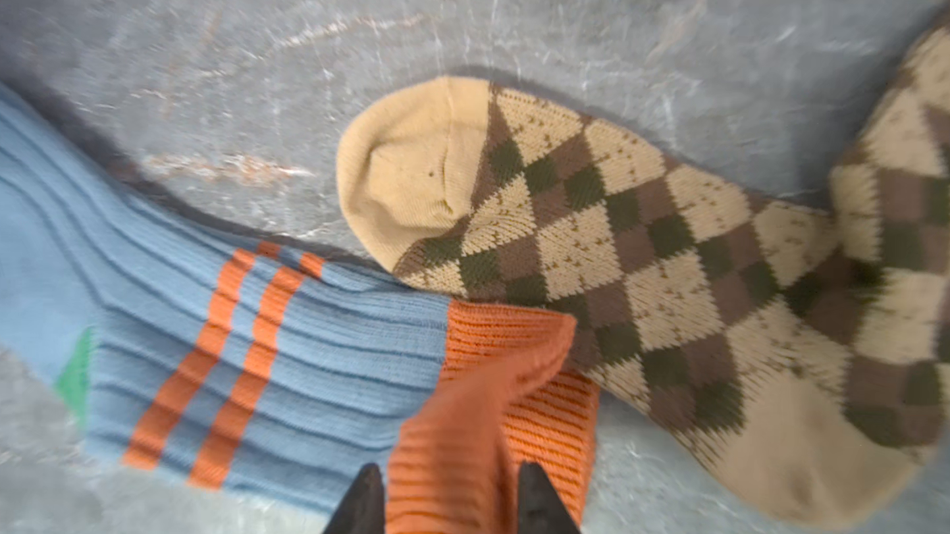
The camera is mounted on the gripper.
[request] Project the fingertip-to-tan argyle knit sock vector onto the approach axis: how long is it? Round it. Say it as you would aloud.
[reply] four centimetres
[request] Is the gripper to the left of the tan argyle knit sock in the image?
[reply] yes
